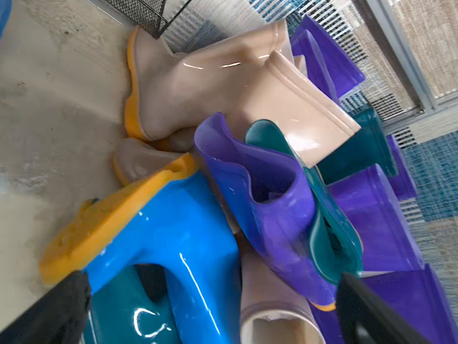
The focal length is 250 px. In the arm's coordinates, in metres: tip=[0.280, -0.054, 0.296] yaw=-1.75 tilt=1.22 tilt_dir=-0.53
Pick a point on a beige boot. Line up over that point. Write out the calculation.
Beige boot: pixel (282, 98)
Spot straight below the gripper: (30, 315)
Error right in the picture ≈ 0.127 m
Error up in the picture ≈ 0.190 m
Picture right, in the arm's axes = (cos(yaw), sin(yaw)) = (cos(-1.75), sin(-1.75)) = (-0.178, -0.984)
Picture up, in the arm's axes = (-sin(yaw), cos(yaw)) = (0.984, -0.178)
Move = error right · picture right + error up · picture up = 0.127 · (-0.178, -0.984) + 0.190 · (0.984, -0.178) = (0.164, -0.159) m
New position = tip + move = (0.280, -0.054) + (0.164, -0.159) = (0.444, -0.213) m
Distance to move = √(0.164² + (-0.159)²) = 0.228 m
Lined up already (within 0.02 m)? 0.228 ≥ 0.02, so no
